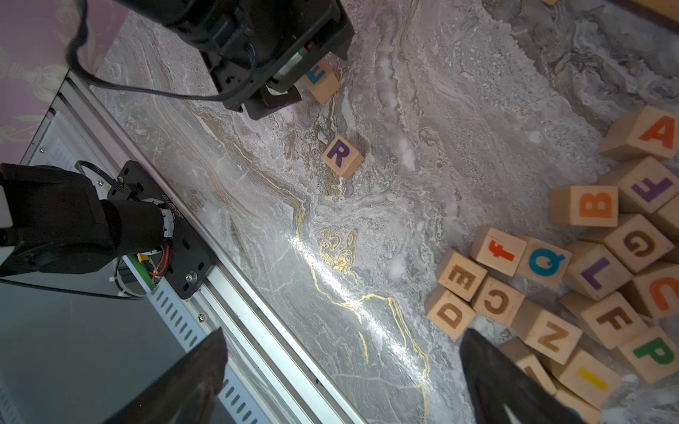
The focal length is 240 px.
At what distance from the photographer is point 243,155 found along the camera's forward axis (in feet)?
0.992

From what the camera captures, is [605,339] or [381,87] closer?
[605,339]

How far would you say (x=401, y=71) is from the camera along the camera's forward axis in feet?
0.830

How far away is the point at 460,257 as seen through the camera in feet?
0.676

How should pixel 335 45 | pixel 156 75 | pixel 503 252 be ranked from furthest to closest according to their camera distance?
pixel 156 75 > pixel 503 252 > pixel 335 45

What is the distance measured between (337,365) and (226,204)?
8.83 inches

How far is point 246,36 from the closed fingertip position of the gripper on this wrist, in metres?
0.156

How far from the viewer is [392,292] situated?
0.249 meters

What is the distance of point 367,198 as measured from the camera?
0.259 metres

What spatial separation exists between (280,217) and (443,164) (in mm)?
188

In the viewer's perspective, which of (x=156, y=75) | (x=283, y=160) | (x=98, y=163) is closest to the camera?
(x=283, y=160)

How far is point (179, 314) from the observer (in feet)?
1.048

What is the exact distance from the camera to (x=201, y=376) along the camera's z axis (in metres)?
0.083

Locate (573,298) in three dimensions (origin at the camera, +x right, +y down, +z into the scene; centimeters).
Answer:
(19.5, 7.1, 19.8)

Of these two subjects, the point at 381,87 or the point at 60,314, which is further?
the point at 60,314

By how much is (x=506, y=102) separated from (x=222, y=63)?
25.1 cm

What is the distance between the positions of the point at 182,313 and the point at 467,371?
352mm

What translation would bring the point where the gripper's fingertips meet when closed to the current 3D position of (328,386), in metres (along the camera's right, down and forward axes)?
(-0.013, 0.135, 0.170)

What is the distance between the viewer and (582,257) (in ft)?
0.601

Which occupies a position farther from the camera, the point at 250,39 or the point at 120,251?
the point at 120,251

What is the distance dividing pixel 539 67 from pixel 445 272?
19.7 centimetres

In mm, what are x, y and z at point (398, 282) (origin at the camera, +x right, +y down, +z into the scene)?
(61, 73, 248)

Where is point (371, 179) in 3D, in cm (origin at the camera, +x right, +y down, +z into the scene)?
(3.5, -2.9, 25.8)

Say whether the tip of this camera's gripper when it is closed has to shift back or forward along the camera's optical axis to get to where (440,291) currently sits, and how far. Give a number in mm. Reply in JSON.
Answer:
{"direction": "forward", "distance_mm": 121}

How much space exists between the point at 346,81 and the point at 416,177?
12.9 cm

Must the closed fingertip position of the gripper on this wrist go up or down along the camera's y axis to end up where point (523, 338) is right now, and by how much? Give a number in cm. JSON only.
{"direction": "down", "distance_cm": 4.9}

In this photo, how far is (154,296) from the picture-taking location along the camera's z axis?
1.087 feet
